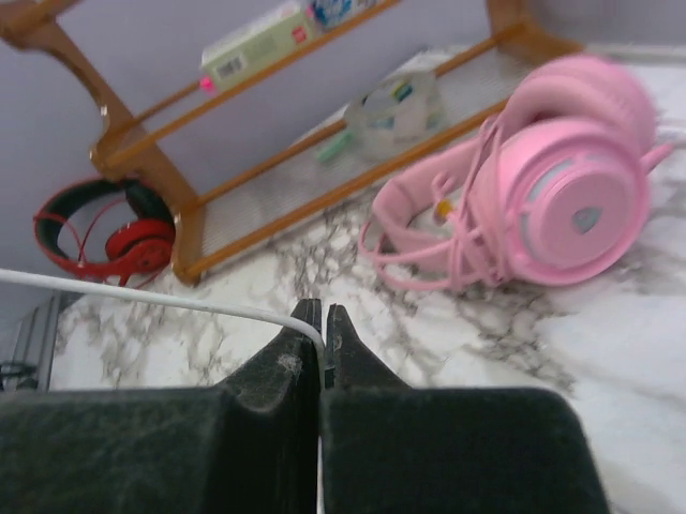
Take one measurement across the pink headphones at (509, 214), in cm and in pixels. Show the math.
True size ~ 19.2 cm
Edge pixels: (411, 288), (653, 107)
Apparent size = sqrt((653 - 411)**2 + (288 - 107)**2) = 302 px
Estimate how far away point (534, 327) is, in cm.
27.4
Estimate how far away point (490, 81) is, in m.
0.519
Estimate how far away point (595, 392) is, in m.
0.230
